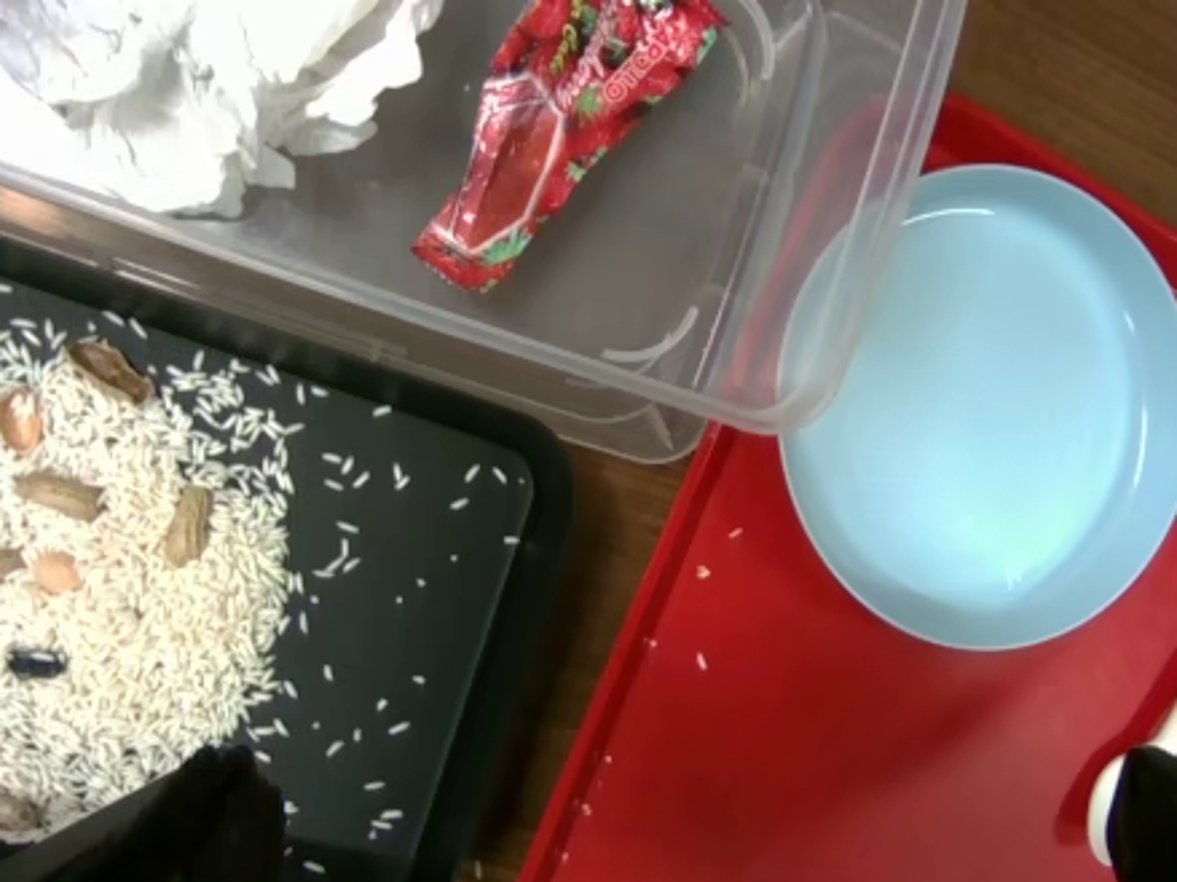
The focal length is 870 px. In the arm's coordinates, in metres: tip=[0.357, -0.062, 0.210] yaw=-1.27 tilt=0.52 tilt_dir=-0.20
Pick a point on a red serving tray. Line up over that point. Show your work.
Red serving tray: at (816, 813)
Going straight down, the gripper lands at: (531, 578)
Gap right in the picture ≈ 0.111 m
Gap up in the picture ≈ -0.095 m
Picture right, in the arm's axes = (cos(yaw), sin(yaw)) = (cos(-1.27), sin(-1.27)) = (0.296, -0.955)
Picture up, in the arm's axes = (-sin(yaw), cos(yaw)) = (0.955, 0.296)
Move = gap right × picture right + gap up × picture up = 0.111 × (0.296, -0.955) + (-0.095) × (0.955, 0.296) = (-0.058, -0.134) m
New position = tip + move = (0.357, -0.062) + (-0.058, -0.134) = (0.299, -0.196) m
Length of the move = √((-0.058)² + (-0.134)²) = 0.146 m
Already lined up (within 0.02 m)? 0.146 ≥ 0.02, so no
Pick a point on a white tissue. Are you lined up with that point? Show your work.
White tissue: at (186, 84)
Going straight down, the gripper lands at: (531, 578)
Gap right in the picture ≈ -0.104 m
Gap up in the picture ≈ 0.148 m
Picture right, in the arm's axes = (cos(yaw), sin(yaw)) = (cos(-1.27), sin(-1.27)) = (0.296, -0.955)
Picture up, in the arm's axes = (-sin(yaw), cos(yaw)) = (0.955, 0.296)
Move = gap right × picture right + gap up × picture up = -0.104 × (0.296, -0.955) + 0.148 × (0.955, 0.296) = (0.111, 0.143) m
New position = tip + move = (0.357, -0.062) + (0.111, 0.143) = (0.468, 0.081) m
Length of the move = √(0.111² + 0.143²) = 0.181 m
Lined up (within 0.02 m)? 0.181 ≥ 0.02, so no
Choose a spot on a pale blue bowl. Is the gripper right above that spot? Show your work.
Pale blue bowl: at (990, 465)
Going straight down, the gripper lands at: (531, 578)
Gap right in the picture ≈ 0.182 m
Gap up in the picture ≈ 0.042 m
Picture right, in the arm's axes = (cos(yaw), sin(yaw)) = (cos(-1.27), sin(-1.27)) = (0.296, -0.955)
Picture up, in the arm's axes = (-sin(yaw), cos(yaw)) = (0.955, 0.296)
Move = gap right × picture right + gap up × picture up = 0.182 × (0.296, -0.955) + 0.042 × (0.955, 0.296) = (0.094, -0.161) m
New position = tip + move = (0.357, -0.062) + (0.094, -0.161) = (0.451, -0.223) m
Length of the move = √(0.094² + (-0.161)²) = 0.186 m
Lined up (within 0.02 m)? 0.186 ≥ 0.02, so no
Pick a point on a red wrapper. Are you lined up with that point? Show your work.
Red wrapper: at (596, 54)
Going straight down, the gripper lands at: (531, 578)
Gap right in the picture ≈ 0.018 m
Gap up in the picture ≈ 0.177 m
Picture right, in the arm's axes = (cos(yaw), sin(yaw)) = (cos(-1.27), sin(-1.27)) = (0.296, -0.955)
Picture up, in the arm's axes = (-sin(yaw), cos(yaw)) = (0.955, 0.296)
Move = gap right × picture right + gap up × picture up = 0.018 × (0.296, -0.955) + 0.177 × (0.955, 0.296) = (0.174, 0.035) m
New position = tip + move = (0.357, -0.062) + (0.174, 0.035) = (0.531, -0.027) m
Length of the move = √(0.174² + 0.035²) = 0.177 m
Lined up (within 0.02 m)? 0.177 ≥ 0.02, so no
